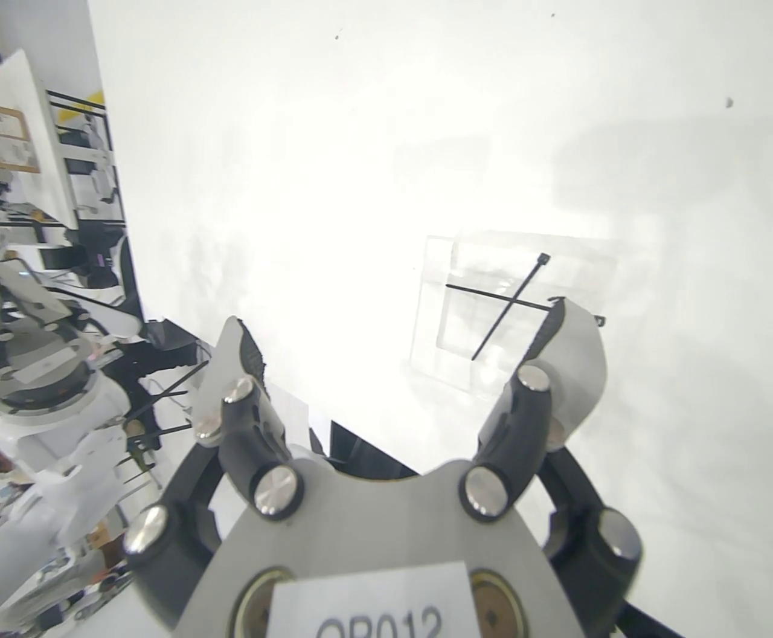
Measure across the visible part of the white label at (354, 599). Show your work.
Physical size ≈ 3.2 cm
Edges: (272, 599), (472, 599)
Size in pixels = 472 − 272 = 200 px
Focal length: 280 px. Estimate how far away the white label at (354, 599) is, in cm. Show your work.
Depth = focal length × physical size ÷ size in pixels = 280 × 3.2 ÷ 200 = 4.5 cm
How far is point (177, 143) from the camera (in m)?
0.369
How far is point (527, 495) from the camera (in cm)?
20.4
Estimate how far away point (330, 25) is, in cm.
21.3
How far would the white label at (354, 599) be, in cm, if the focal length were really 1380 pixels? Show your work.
Depth = focal length × physical size ÷ size in pixels = 1380 × 3.2 ÷ 200 = 22.1 cm
